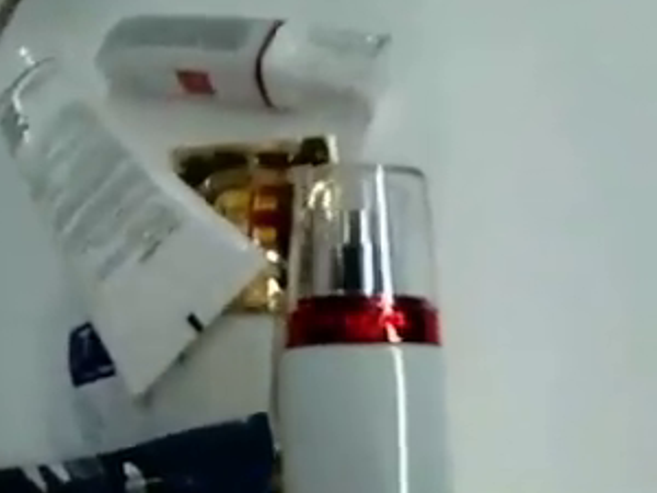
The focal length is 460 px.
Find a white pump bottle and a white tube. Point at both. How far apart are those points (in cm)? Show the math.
White pump bottle: at (364, 439), depth ≈ 9.2 cm
White tube: at (108, 231), depth ≈ 13.0 cm
Offset across the image ≈ 9.9 cm
Depth offset = 13.0 - 9.2 = 3.8 cm
Distance = sqrt(offset across the image^2 + depth offset^2) = sqrt(9.9^2 + 3.8^2) = 10.6 cm
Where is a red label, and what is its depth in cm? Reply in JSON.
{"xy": [193, 82], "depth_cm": 15.2}
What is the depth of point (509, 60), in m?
0.168
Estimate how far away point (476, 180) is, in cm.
15.5
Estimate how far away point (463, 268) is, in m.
0.147
